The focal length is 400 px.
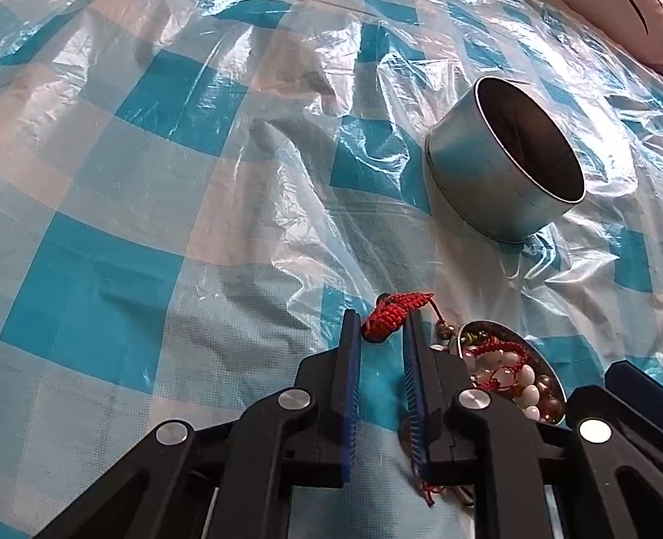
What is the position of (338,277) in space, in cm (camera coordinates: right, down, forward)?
(0.3, 0.3, 16.2)

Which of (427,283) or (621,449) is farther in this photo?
(427,283)

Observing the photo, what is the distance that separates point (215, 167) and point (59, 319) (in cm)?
9.6

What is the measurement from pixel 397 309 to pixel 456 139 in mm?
115

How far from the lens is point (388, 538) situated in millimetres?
97

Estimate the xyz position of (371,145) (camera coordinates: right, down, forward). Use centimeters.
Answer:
(2.1, -6.5, 20.4)

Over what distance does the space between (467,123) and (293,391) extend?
6.92 inches

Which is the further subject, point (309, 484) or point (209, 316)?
point (209, 316)

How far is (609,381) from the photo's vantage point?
16.4 cm

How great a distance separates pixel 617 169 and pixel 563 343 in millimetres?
229

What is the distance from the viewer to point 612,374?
6.43 inches

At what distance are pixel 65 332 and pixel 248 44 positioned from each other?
190 mm

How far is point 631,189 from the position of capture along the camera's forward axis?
0.290 metres

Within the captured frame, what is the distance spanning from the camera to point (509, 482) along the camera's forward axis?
5.5cm

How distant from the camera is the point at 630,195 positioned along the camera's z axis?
0.283 meters

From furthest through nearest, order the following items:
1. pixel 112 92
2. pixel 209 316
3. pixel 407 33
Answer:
pixel 407 33, pixel 112 92, pixel 209 316

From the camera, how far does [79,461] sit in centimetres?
9.0

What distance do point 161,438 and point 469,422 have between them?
0.062m

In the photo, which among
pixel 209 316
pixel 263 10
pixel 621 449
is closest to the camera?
pixel 621 449

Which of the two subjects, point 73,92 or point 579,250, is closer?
point 73,92

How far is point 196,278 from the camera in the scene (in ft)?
0.463

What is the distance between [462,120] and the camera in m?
0.201

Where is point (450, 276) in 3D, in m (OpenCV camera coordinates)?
(0.057, 0.004, 0.186)
